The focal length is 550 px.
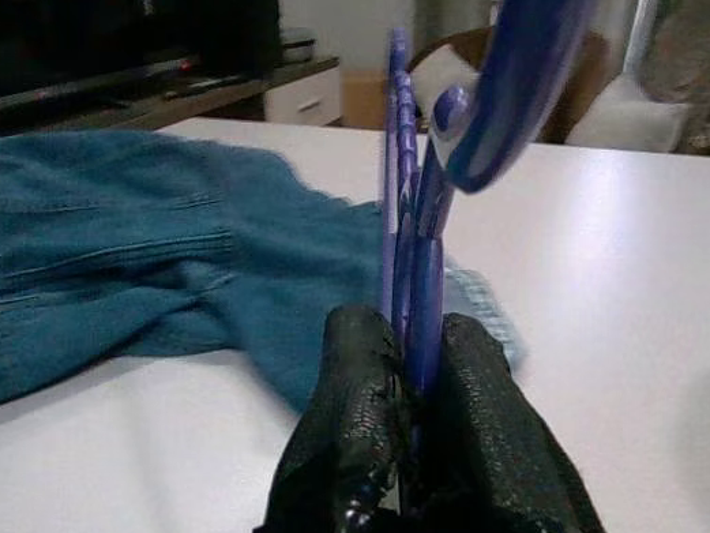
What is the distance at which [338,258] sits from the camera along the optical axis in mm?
334

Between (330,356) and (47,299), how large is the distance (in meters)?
0.334

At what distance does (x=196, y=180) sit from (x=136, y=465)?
0.281 m

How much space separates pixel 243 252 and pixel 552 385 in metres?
0.198

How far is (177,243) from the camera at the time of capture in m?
0.352

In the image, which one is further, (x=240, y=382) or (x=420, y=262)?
(x=240, y=382)

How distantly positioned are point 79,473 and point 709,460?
0.908ft

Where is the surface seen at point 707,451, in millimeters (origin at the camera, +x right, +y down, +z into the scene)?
(157, 83, 241)

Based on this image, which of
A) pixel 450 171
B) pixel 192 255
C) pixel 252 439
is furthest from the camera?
pixel 192 255

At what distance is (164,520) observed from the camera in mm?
218

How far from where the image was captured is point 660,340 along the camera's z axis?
0.315 meters

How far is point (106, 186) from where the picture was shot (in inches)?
18.16

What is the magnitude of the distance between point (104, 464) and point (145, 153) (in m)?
0.300

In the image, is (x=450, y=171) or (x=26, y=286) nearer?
(x=450, y=171)

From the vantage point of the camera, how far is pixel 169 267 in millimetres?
352

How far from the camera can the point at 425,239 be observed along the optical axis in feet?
0.265

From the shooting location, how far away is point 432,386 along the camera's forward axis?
0.077 meters

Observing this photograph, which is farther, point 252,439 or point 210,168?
point 210,168

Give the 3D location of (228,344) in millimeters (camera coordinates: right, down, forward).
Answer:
(-72, 44, 313)

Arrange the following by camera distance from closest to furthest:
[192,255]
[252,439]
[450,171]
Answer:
[450,171] → [252,439] → [192,255]

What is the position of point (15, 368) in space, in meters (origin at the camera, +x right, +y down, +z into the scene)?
(-0.171, 0.051, 0.276)

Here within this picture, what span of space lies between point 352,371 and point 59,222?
0.416 m

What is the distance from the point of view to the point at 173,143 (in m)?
0.476
